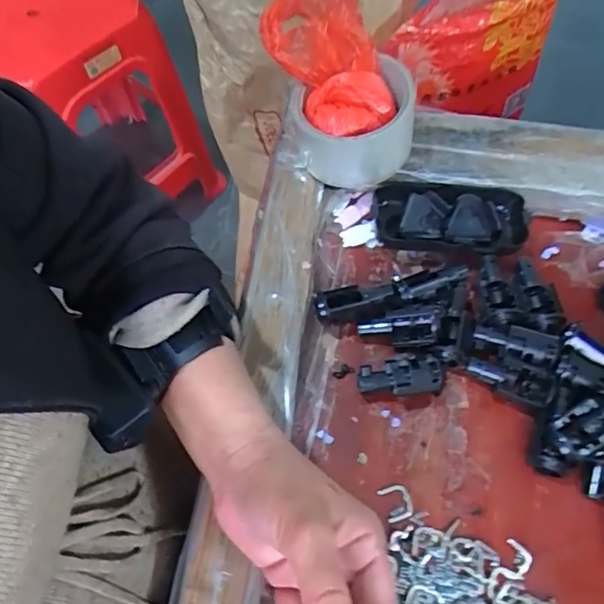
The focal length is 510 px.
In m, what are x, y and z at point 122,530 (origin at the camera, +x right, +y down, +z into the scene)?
(-0.095, 0.121, 0.274)

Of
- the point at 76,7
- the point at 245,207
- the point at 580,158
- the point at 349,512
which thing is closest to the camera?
the point at 349,512

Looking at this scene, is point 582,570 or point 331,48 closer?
point 582,570

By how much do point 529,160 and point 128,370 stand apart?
322 mm

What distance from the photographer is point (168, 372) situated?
0.944 ft

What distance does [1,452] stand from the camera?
176 millimetres

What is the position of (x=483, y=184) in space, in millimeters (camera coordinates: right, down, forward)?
(134, -87, 382)

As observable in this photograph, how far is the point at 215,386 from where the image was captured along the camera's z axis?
0.900ft

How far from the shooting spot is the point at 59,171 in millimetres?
265

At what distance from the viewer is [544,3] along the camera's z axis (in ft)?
2.015

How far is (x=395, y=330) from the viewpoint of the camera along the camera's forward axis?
352 millimetres

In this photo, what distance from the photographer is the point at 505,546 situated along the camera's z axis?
0.994ft

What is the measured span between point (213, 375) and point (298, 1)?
0.284m

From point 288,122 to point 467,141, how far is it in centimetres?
14.0

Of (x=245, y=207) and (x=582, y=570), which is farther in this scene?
(x=245, y=207)

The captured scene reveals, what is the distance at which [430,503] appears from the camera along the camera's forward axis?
31.2 cm

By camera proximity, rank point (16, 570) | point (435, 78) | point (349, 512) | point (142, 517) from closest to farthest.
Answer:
point (16, 570) < point (349, 512) < point (142, 517) < point (435, 78)

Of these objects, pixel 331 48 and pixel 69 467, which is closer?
pixel 69 467

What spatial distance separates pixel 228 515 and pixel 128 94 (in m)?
1.278

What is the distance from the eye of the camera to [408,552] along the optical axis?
0.984ft

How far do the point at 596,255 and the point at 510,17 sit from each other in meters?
0.389

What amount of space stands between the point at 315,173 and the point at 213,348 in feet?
0.581

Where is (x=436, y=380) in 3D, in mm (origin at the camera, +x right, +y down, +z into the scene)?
(83, 48, 322)
